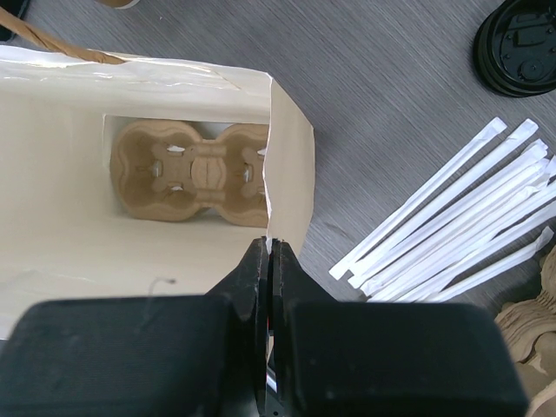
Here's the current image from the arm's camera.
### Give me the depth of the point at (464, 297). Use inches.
15 inches

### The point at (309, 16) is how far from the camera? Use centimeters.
35 centimeters

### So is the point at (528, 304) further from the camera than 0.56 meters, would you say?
No

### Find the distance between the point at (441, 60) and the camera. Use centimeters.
34 centimeters

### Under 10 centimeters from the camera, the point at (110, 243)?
No

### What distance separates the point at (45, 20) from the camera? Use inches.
15 inches

